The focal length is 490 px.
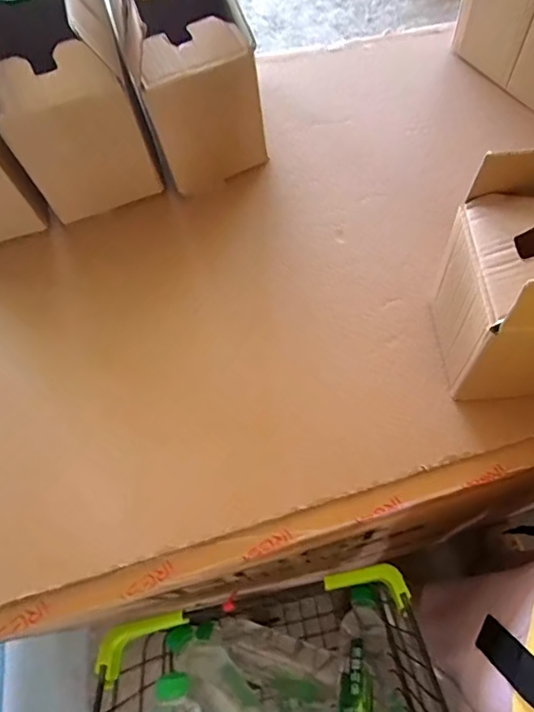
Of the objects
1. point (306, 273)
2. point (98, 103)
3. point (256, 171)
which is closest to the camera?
point (98, 103)

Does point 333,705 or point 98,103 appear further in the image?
point 333,705

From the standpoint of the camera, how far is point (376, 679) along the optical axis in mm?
668

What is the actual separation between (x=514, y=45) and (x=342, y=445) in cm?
62.1

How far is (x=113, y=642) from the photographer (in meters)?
0.50

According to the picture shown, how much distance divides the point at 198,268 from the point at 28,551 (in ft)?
1.12

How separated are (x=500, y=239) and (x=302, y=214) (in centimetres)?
30.0

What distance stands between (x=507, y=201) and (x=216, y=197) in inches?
15.18

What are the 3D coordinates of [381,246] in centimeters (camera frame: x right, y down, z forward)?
(14.5, -13.9, 59.5)

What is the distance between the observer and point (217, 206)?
647 millimetres

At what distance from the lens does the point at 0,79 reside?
0.52 metres

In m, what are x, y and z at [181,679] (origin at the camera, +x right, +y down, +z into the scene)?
(-0.092, 0.363, 0.583)

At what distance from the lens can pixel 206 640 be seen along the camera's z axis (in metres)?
0.65

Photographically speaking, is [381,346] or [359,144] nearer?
[381,346]

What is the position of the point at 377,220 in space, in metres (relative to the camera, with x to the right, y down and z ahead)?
(0.145, -0.176, 0.611)

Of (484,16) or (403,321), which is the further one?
(484,16)

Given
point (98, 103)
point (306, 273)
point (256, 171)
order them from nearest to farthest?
1. point (98, 103)
2. point (306, 273)
3. point (256, 171)

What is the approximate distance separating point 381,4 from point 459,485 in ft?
7.59

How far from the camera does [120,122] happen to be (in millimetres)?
539

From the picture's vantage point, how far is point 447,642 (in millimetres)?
592

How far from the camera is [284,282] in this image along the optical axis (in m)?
0.60

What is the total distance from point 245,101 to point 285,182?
0.12m

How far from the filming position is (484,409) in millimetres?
495
